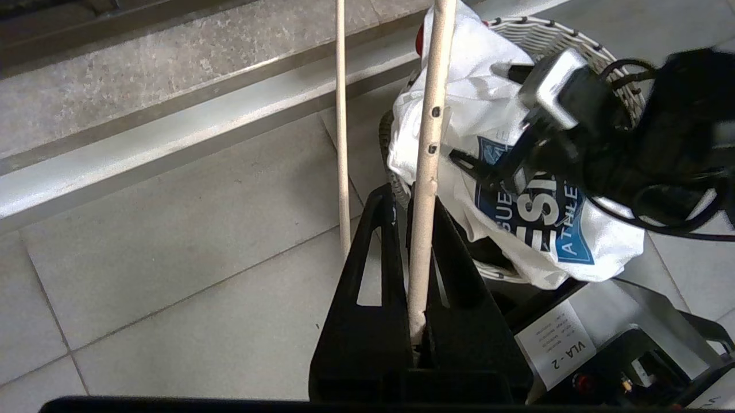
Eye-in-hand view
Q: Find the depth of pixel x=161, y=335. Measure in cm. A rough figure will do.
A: Maybe 70 centimetres.
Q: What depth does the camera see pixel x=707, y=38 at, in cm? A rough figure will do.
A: Roughly 104 centimetres.
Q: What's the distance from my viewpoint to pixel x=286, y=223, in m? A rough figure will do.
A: The depth is 0.76 metres.
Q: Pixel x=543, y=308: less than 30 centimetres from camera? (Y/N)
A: N
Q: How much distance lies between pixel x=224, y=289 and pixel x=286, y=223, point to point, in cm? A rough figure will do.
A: I'd say 17 centimetres.
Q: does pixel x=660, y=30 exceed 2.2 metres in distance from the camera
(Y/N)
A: N
